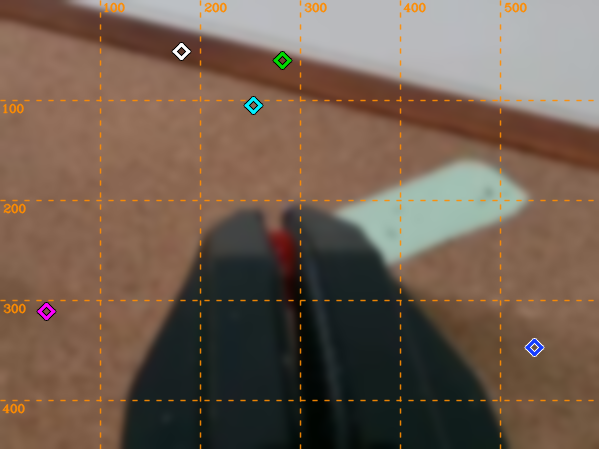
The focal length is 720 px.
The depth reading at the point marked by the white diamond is 25.8cm.
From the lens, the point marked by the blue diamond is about 18.9cm away.
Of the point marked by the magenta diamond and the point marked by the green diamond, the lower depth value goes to the point marked by the magenta diamond.
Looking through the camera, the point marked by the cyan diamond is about 24.3cm away.
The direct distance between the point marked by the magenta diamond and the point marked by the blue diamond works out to 12.5cm.
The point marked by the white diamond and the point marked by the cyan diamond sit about 4.0cm from each other.
